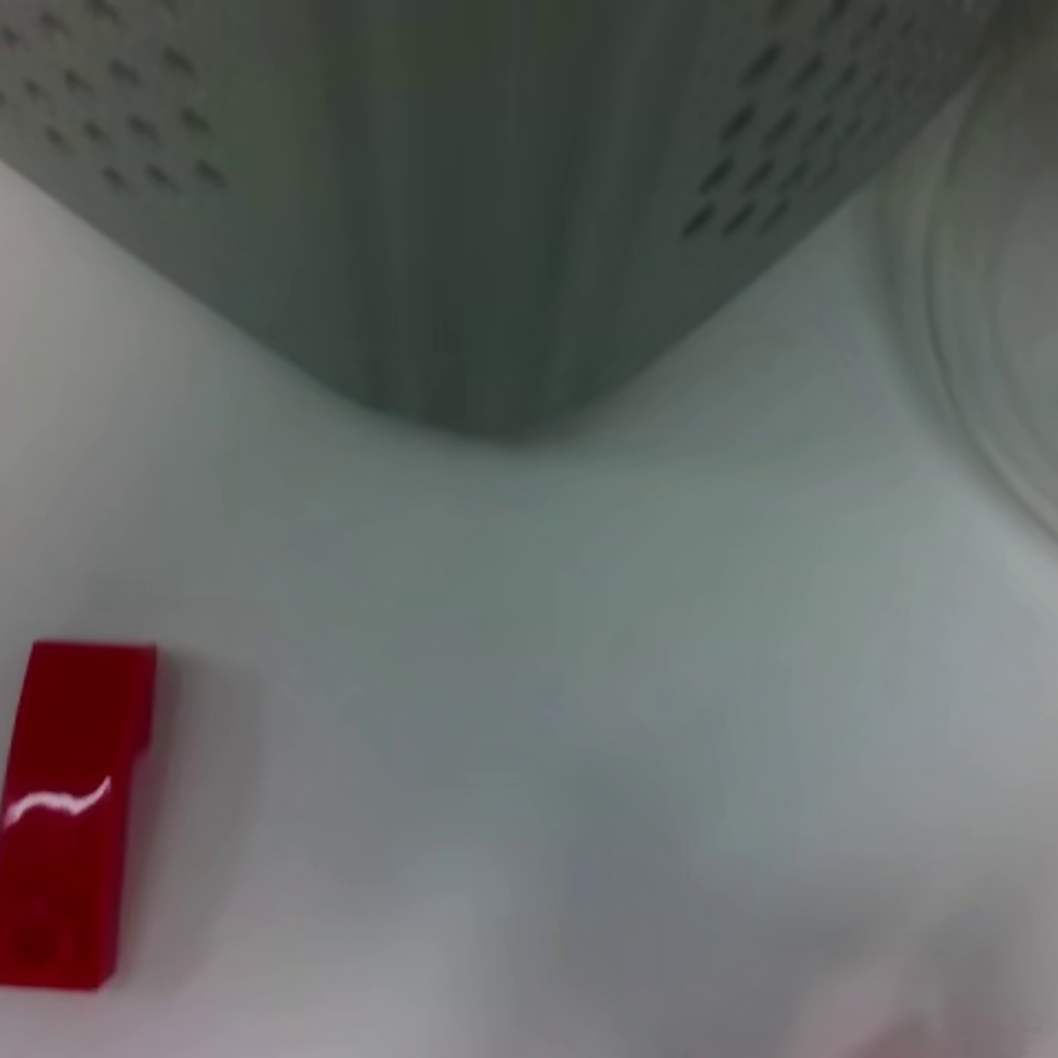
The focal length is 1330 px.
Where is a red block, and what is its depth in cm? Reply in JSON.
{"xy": [87, 695], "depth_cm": 19.0}
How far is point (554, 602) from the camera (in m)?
0.211
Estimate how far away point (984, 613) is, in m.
0.215
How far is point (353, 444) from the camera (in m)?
0.217
